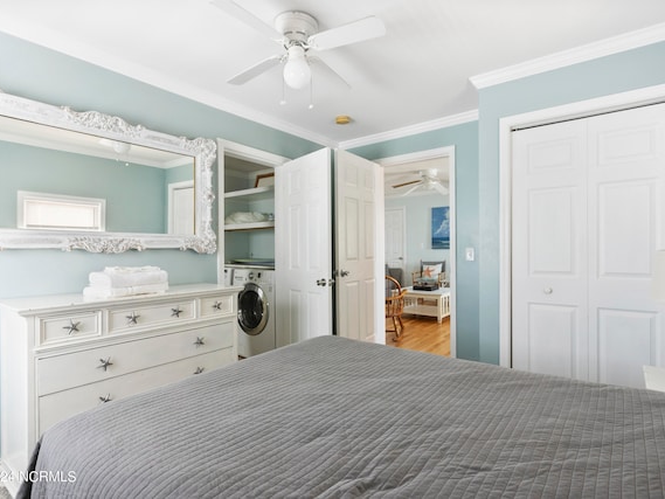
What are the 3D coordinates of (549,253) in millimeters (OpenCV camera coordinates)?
(1498, 24, 2343)

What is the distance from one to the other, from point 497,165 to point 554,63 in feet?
2.38

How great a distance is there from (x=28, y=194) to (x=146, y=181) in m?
0.64

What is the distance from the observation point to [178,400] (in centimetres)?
110

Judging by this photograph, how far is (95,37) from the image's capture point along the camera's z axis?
2.13m

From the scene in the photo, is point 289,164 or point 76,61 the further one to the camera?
point 289,164

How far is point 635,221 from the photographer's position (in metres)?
2.06

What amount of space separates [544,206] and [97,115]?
9.69 feet

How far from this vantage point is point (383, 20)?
191 cm

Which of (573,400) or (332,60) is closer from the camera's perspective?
(573,400)

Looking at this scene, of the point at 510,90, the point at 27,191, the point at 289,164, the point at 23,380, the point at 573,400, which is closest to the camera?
the point at 573,400

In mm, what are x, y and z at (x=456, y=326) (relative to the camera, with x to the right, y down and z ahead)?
(1199, 743, 3322)

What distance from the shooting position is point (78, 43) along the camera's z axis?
2166mm

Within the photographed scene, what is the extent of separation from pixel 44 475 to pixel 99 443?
20 cm

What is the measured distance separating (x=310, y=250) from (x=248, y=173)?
2.30 metres

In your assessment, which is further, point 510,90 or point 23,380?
point 510,90

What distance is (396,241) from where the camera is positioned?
8145 mm

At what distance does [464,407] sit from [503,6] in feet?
6.45

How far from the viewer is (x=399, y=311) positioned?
500 cm

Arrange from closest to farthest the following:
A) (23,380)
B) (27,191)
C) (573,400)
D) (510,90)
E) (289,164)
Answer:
(573,400) → (23,380) → (27,191) → (510,90) → (289,164)

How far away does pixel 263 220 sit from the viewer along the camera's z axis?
4.09 meters

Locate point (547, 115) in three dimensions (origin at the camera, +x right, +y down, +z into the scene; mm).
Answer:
(1468, -915, 2321)

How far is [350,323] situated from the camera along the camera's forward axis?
3.26m
